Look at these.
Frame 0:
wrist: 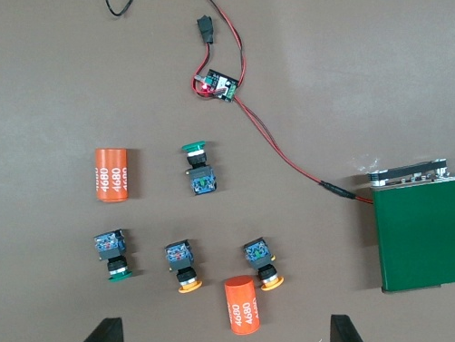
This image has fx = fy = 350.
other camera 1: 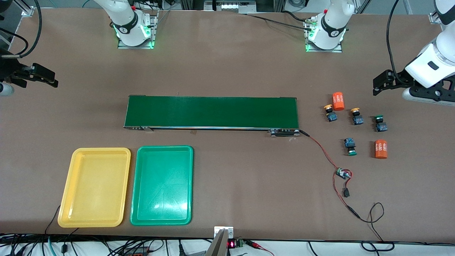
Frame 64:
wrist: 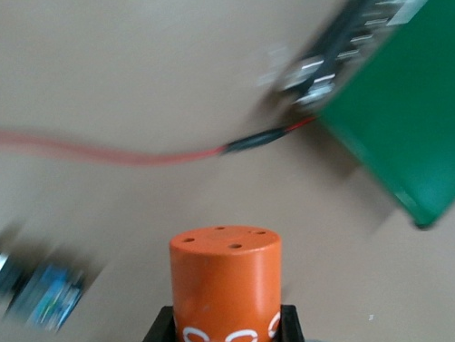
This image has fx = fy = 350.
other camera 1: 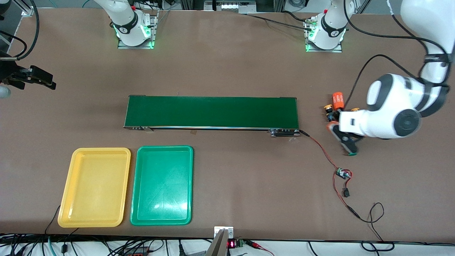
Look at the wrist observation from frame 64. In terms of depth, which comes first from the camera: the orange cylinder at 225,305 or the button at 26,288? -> orange cylinder
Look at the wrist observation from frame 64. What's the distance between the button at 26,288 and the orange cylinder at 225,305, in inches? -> 8.6
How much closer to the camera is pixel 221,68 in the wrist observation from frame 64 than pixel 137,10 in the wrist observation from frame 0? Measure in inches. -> 10.6
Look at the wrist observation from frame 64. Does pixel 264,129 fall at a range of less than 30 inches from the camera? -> yes
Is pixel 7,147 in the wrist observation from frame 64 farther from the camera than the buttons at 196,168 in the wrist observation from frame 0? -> no
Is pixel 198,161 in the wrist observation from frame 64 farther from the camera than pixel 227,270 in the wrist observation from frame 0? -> no
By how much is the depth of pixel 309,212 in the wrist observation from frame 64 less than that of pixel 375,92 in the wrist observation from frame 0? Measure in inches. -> 7.7
